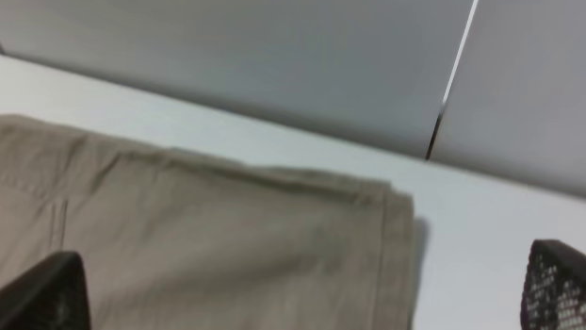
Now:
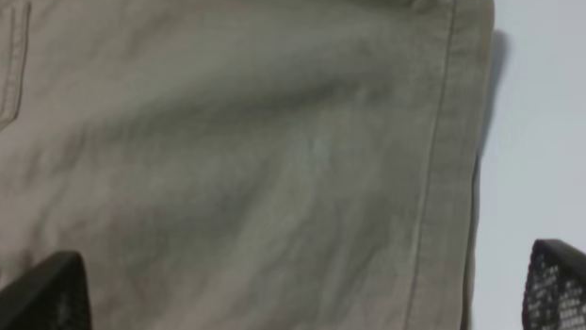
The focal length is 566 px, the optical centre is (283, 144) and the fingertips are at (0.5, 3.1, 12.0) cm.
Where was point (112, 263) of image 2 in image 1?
out of view
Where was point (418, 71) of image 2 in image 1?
[362, 249]
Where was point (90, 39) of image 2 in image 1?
[114, 227]
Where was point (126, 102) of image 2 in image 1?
[142, 275]
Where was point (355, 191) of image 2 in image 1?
out of view
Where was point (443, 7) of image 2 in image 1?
[376, 203]
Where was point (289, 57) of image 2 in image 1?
[266, 239]
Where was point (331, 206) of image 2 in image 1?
out of view
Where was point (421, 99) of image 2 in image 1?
[364, 270]
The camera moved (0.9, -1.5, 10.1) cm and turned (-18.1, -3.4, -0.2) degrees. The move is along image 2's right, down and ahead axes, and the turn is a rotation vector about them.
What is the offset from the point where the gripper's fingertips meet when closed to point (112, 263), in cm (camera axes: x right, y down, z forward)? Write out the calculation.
Same point in image 1: out of view, so can't triangulate
Estimated depth ≈ 24.9 cm
Right of the camera = (x − centre x) × depth / focal length = (112 − 283) × 24.9 / 566 = -7.5 cm
Down from the camera = (y − centre y) × depth / focal length = (263 − 144) × 24.9 / 566 = 5.2 cm
Offset = (right, down, depth) − fingertips = (-7.5, 5.2, 24.9) − (0.5, 3.1, 12.0) = (-8.0, 2.1, 12.9) cm
Between the fingers? no
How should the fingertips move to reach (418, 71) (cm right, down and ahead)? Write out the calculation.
Same point in image 1: (362, 249)
Lens distortion: small
Corrected for the turn = (362, 249) rotated by (18.1, 3.4, 0.2) degrees = (396, 69)
Parallax in x = 396 − 418 = -22 px
Pixels from centre = 396 − 283 = 113 px
Depth = (focal length × move right − pixels from centre × move ahead) / parallax = (566 × 0.9 − 113 × 10.1) / (-22) = (509.4 − 1141.3) / (-22) = -631.9 / (-22) = 28.7 cm
Right of the camera = (x − centre x) × depth / focal length = (418 − 283) × 28.7 / 566 = 6.8 cm
Down from the camera = (y − centre y) × depth / focal length = (71 − 144) × 28.7 / 566 = -3.7 cm
Offset = (right, down, depth) − fingertips = (6.8, -3.7, 28.7) − (0.5, 3.1, 12.0) = (6.3, -6.8, 16.7) cm
Between the fingers? no
